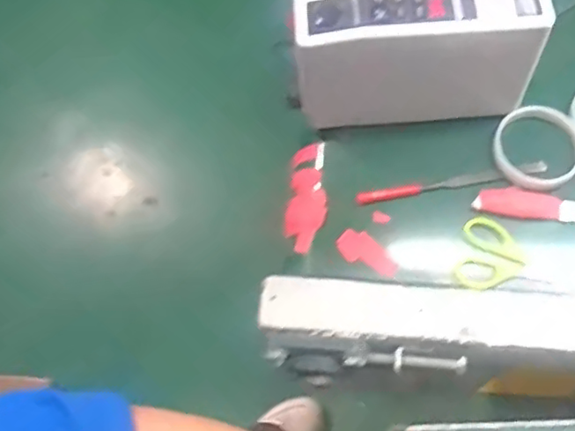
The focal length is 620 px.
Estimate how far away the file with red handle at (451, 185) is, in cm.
59.2
